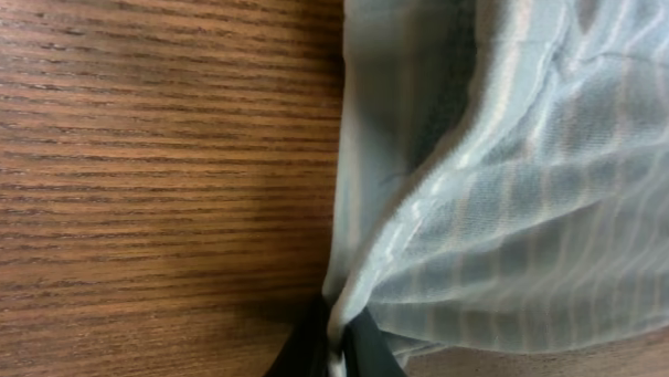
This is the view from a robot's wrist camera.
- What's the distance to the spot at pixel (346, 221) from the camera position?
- roughly 3.3 in
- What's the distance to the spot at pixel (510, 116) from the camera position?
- roughly 3.0 in
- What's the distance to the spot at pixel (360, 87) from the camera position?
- roughly 2.8 in
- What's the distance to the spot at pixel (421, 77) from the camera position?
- roughly 2.8 in
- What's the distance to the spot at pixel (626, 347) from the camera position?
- roughly 6.3 in
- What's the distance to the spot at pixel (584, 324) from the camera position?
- roughly 5.5 in
